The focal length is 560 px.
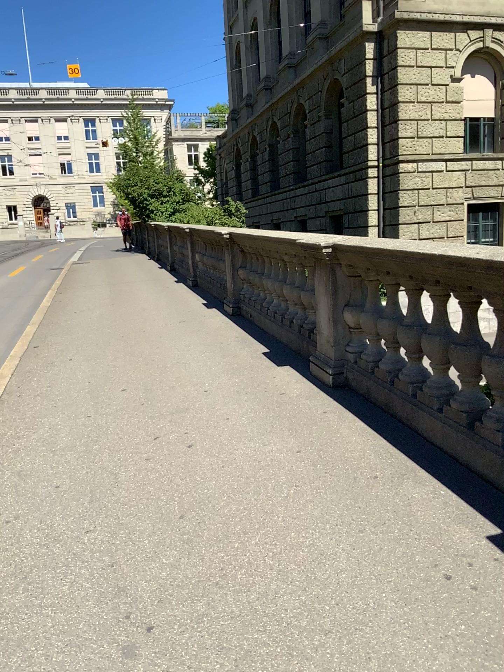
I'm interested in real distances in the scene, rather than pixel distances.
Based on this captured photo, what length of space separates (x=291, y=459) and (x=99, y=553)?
1130mm

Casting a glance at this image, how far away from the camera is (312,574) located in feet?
6.84

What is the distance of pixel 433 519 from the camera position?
7.73ft

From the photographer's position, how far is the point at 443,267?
104 inches

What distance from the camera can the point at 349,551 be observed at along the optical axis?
2203mm

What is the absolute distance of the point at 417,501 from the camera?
2.51 metres

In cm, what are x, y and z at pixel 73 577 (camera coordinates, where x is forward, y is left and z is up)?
(219, 70, -95)

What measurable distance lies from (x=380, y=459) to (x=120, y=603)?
58.7 inches

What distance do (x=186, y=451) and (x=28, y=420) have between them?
1427 mm

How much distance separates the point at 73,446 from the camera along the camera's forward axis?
3.47m

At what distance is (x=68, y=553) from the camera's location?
235 centimetres

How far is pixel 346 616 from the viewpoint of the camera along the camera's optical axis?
1856mm

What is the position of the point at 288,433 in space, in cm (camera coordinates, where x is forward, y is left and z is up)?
(339, -22, -60)

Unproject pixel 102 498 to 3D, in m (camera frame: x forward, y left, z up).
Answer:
(2.78, 0.75, -0.82)

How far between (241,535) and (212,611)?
0.46 m

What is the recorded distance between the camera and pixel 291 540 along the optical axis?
7.58 feet

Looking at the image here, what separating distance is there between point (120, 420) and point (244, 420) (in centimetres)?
86
